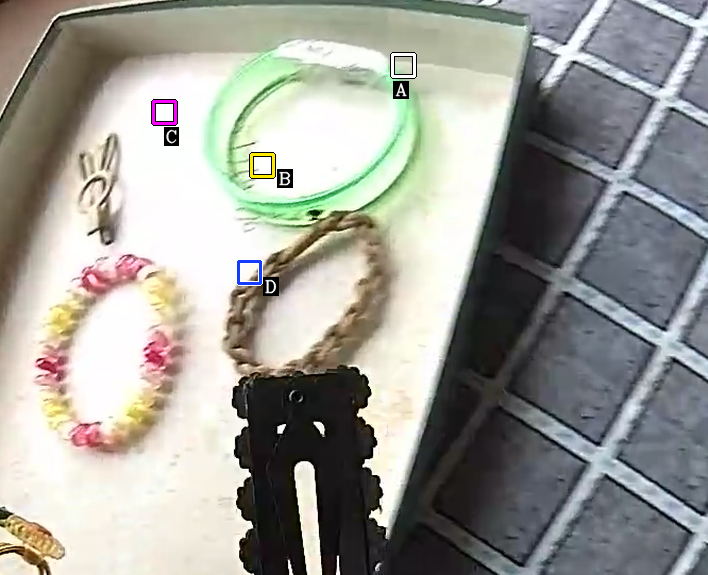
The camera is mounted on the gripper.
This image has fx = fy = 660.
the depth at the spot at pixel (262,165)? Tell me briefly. Estimated at 0.243 metres.
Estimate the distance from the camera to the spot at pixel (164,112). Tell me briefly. Maybe 0.268 metres.
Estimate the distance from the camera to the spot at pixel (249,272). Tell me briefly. The depth is 0.228 metres.
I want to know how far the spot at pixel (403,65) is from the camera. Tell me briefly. It's 0.241 metres away.
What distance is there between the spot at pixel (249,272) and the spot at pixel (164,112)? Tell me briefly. 0.093 metres or so.
